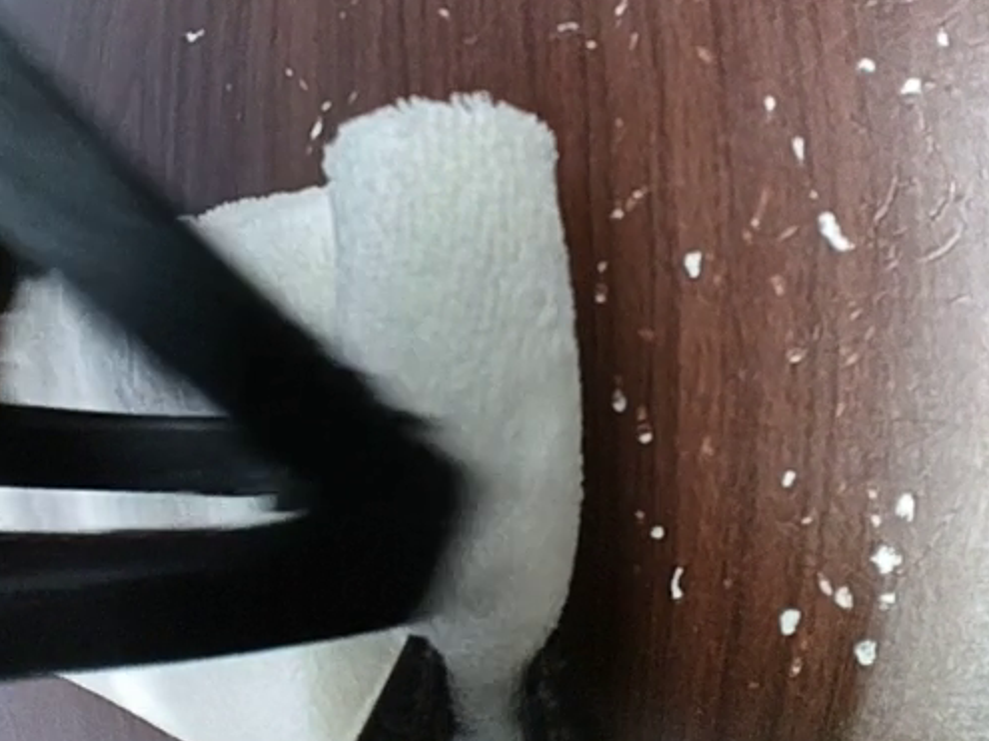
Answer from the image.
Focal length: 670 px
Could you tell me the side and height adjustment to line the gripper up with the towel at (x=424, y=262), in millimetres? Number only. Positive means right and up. [-8, 57]
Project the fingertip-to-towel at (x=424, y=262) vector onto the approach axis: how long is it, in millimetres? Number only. 19
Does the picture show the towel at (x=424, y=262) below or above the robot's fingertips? above
